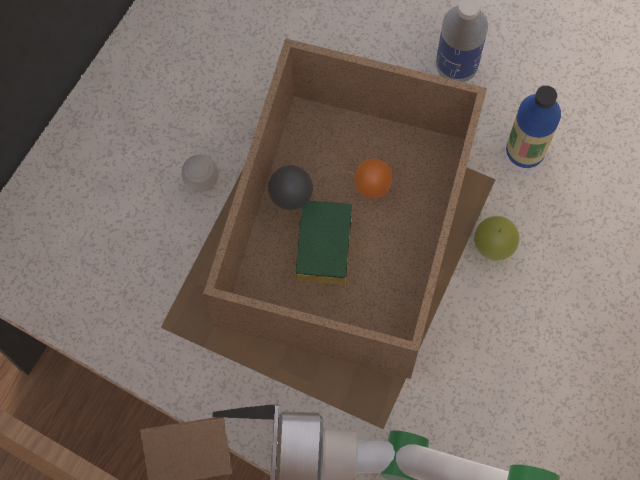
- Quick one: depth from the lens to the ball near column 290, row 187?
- Approx. 183 centimeters.
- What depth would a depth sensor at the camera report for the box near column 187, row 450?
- Approx. 168 centimeters.
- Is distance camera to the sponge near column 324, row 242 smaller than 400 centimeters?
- Yes.
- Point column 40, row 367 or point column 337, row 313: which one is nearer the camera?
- Point column 337, row 313.
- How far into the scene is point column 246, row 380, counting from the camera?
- Approx. 184 centimeters.
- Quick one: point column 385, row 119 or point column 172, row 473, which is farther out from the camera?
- Point column 385, row 119.
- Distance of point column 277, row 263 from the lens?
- Approx. 189 centimeters.
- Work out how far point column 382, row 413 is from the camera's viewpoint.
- Approx. 182 centimeters.
